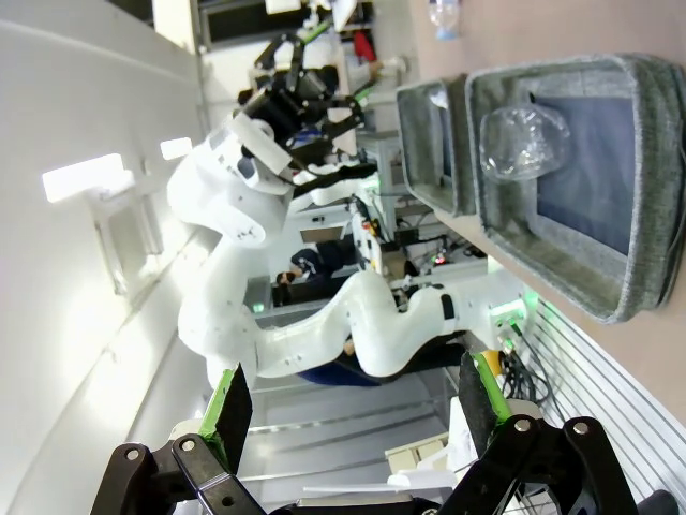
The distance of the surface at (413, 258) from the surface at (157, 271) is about 2.13 m.
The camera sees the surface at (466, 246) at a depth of 2.49 m.
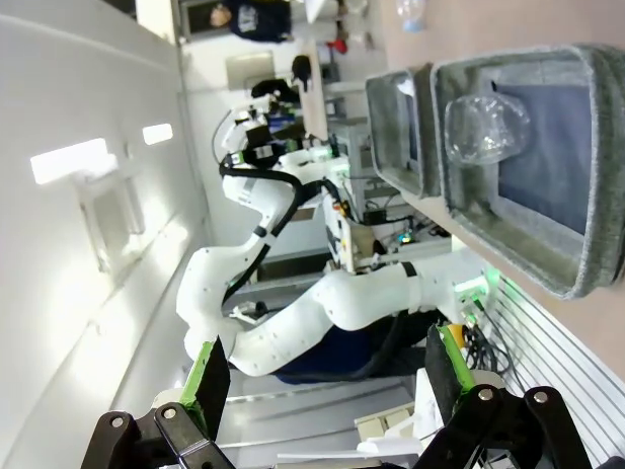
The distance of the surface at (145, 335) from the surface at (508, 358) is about 2.89 m.
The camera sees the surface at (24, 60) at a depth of 1.64 m.
